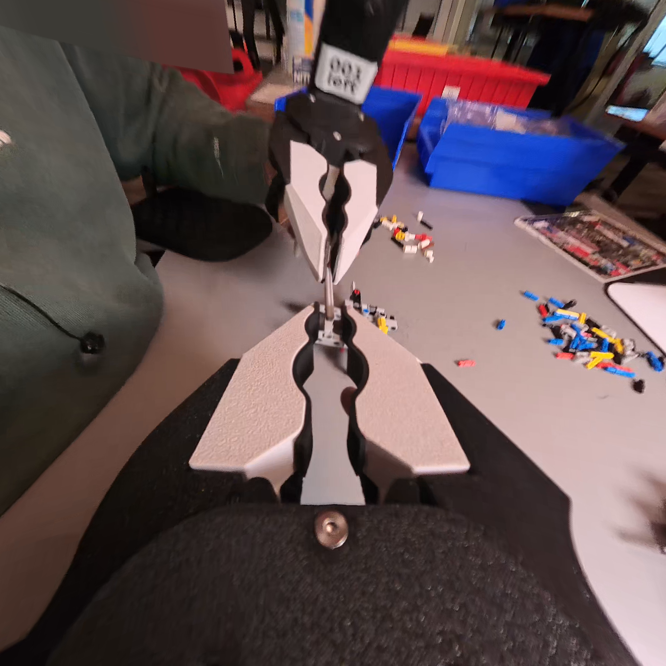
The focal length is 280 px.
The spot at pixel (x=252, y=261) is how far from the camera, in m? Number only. 0.332
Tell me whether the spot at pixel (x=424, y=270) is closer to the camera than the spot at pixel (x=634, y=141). yes
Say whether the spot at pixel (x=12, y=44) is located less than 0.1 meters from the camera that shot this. no
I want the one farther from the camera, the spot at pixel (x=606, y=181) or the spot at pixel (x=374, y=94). spot at pixel (x=606, y=181)
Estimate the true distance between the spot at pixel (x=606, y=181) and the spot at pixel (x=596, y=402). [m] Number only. 3.786
